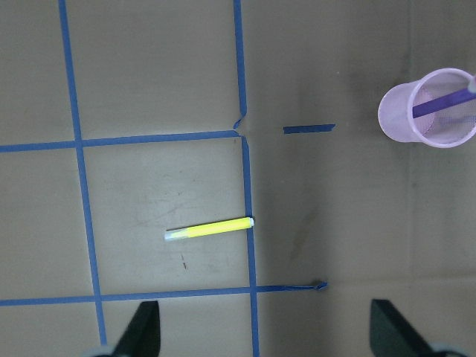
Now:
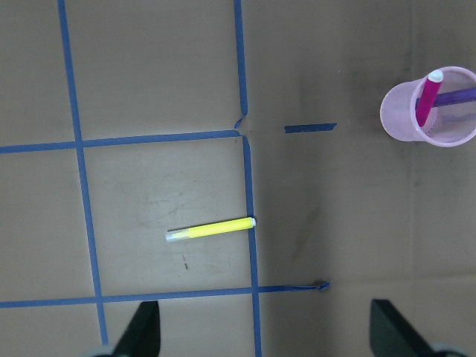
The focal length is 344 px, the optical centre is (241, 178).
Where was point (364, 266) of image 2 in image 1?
[362, 266]
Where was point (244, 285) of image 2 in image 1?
[242, 284]
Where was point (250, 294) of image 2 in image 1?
[248, 294]
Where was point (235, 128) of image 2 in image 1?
[234, 128]
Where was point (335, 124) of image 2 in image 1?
[333, 125]
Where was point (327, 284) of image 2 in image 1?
[325, 284]
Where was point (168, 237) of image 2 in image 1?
[167, 236]
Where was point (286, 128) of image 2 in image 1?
[285, 128]
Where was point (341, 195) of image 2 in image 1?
[339, 195]
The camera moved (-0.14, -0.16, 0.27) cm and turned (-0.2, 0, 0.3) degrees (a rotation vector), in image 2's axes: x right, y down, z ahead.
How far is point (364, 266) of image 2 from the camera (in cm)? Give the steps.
In image 1: (362, 266)
Lens distortion: small
Corrected for the turn = (362, 266) rotated by (0.2, 0, -0.3) degrees = (362, 264)
Disparity in x = 362 - 364 = -2 px, too small to triangulate
Estimated depth ~ 52.0 cm
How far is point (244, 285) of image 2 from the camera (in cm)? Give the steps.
In image 1: (242, 284)
Lens distortion: small
Corrected for the turn = (242, 284) rotated by (0.2, 0, -0.3) degrees = (243, 283)
Disparity in y = 283 - 285 = -2 px, too small to triangulate
Estimated depth ~ 52.4 cm
